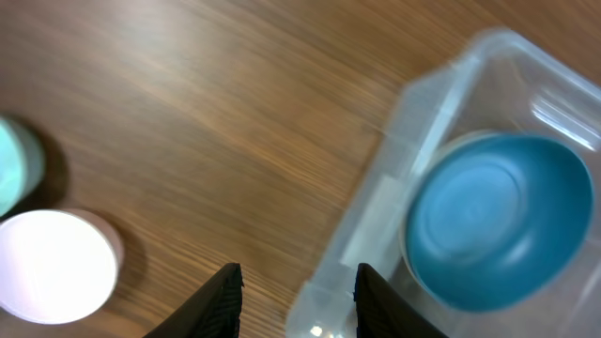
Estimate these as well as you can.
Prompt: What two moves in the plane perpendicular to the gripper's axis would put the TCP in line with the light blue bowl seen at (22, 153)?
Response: 0.256 m left, then 0.037 m down.

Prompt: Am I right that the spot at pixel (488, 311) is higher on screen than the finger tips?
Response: No.

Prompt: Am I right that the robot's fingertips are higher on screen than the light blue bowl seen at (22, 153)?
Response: No.

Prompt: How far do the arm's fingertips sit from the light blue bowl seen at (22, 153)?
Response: 0.318 m.

